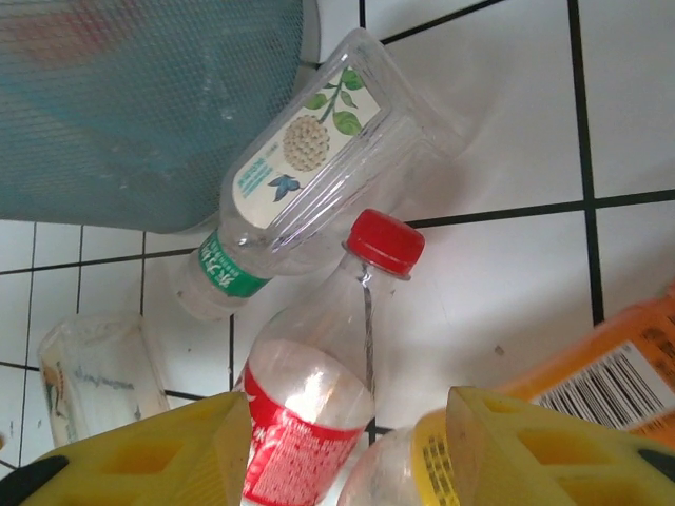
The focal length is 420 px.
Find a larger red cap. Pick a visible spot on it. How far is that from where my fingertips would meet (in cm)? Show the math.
Where the fingertips would meet: at (346, 411), depth ≈ 9.3 cm
Larger red cap: at (381, 239), depth ≈ 16.1 cm
Forward = object depth - fingertip depth = 16.1 - 9.3 = 6.8 cm
Right of the fingertips ≈ 1.5 cm
Down from the fingertips ≈ -4.1 cm
Total distance = √(forward² + right² + down²) = √(6.8² + 1.5² + (-4.1)²) = 8.1 cm
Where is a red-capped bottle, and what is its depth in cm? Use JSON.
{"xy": [308, 384], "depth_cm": 16.3}
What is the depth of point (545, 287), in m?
0.169
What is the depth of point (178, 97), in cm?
17.9
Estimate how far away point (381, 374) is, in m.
0.206
